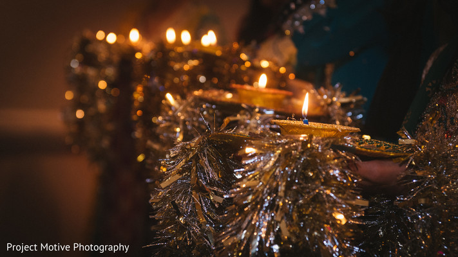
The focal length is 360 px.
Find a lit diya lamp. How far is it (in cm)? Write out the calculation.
Location: (312, 126)
Edges: (270, 121), (359, 131)
Size in the image = sqrt((359 - 270)**2 + (131 - 121)**2) = 90 px
Actual size ~ 8.0 cm
Distance from the camera = focal length * actual size / size in the image = 360 * 8.0 / 90 = 32.0 cm
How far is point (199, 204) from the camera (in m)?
0.344
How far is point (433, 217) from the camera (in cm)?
31.9
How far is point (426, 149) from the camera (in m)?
0.322
